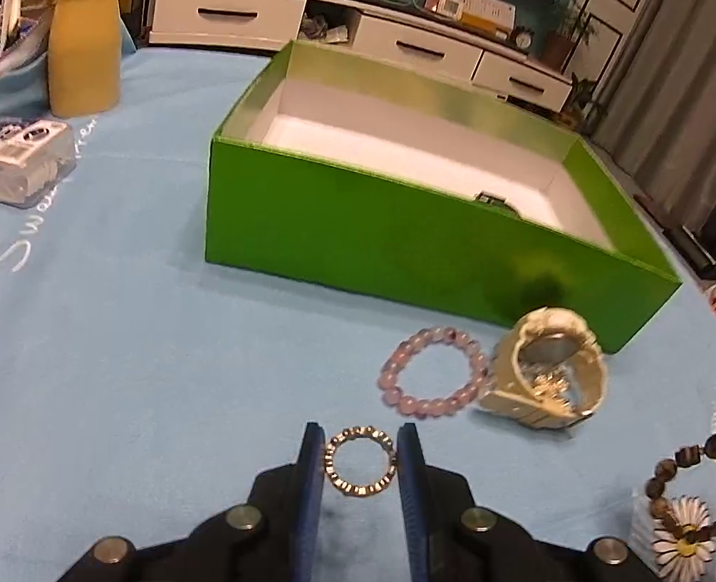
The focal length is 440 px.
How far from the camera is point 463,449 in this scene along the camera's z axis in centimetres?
18.4

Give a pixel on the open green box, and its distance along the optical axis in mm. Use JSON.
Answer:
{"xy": [416, 229], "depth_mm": 202}

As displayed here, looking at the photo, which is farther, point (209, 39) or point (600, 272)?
point (209, 39)

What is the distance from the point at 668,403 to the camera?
0.816ft

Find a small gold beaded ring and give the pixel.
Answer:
(360,486)

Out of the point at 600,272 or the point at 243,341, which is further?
the point at 600,272

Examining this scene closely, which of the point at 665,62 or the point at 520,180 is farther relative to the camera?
the point at 665,62

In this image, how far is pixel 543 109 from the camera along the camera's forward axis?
2156 mm

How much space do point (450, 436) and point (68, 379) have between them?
0.172 metres

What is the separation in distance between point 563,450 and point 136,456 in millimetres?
200

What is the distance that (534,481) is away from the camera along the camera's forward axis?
181 mm

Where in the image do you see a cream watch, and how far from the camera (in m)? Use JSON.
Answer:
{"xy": [548, 371], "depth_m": 0.219}

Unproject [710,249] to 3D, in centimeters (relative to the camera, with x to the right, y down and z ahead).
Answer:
(172.9, -24.0, 163.0)

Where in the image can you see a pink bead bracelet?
(434,371)

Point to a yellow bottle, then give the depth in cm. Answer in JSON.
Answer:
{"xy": [85, 43], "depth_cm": 25.9}

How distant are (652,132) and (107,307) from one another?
2.794 metres

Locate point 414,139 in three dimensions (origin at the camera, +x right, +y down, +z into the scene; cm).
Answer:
(5.1, -13.6, 37.4)

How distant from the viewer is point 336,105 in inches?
13.92

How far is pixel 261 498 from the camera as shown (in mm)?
84

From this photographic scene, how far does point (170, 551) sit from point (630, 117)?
295.6cm

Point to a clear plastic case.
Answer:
(10,157)

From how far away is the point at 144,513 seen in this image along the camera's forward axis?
12.8 cm

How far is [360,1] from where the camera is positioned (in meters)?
1.508
